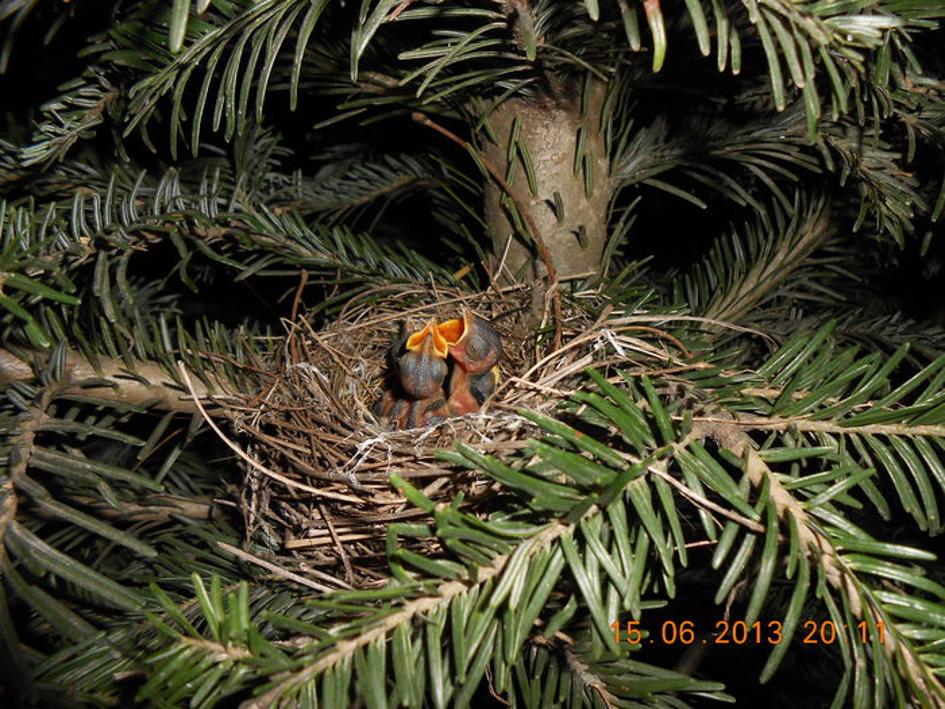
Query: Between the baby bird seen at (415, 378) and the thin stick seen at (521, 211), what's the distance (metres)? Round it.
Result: I'd say 0.08 metres.
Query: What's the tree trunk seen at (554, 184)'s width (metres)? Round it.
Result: 0.04 metres
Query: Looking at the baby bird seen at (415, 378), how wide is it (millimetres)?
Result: About 18 millimetres across.
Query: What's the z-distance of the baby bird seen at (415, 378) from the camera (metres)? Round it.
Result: The depth is 0.31 metres.
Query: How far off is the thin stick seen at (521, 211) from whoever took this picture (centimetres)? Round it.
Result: About 26 centimetres from the camera.
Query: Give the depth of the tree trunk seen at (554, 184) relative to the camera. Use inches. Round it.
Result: Maybe 10 inches.
